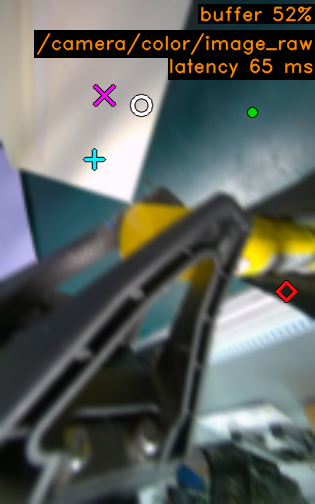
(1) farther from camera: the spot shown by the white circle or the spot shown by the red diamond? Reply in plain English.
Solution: Comparing the spot shown by the white circle with the spot shown by the red diamond, the object at greater depth is the spot shown by the white circle.
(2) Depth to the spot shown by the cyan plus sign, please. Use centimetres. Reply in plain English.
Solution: By my estimate, the spot shown by the cyan plus sign is 18.3cm from the camera.
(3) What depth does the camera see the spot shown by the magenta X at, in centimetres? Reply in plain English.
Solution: The spot shown by the magenta X lies at roughly 15.5cm from the camera.
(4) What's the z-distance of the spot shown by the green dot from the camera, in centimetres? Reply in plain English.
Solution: The spot shown by the green dot lies at roughly 15.6cm from the camera.
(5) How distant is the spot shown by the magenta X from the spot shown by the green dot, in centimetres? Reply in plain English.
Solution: The vector from the spot shown by the green dot to the spot shown by the magenta X has a length of 12.3cm.
